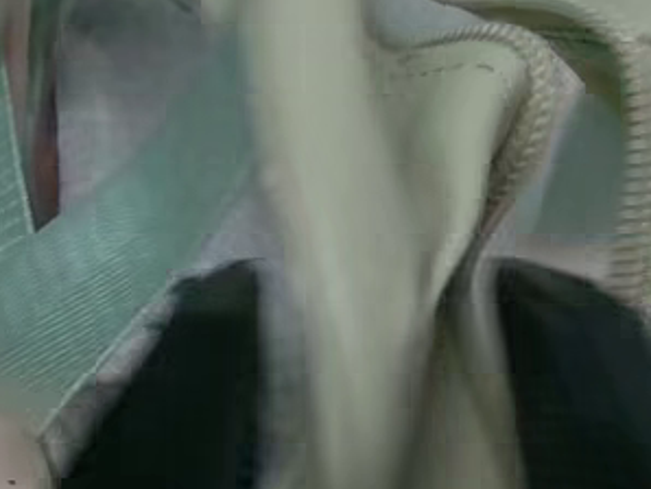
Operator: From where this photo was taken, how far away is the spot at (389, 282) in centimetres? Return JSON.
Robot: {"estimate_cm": 8.6}
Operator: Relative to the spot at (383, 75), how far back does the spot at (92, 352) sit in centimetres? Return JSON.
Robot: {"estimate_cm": 2.5}
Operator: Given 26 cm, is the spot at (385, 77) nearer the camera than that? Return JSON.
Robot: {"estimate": true}
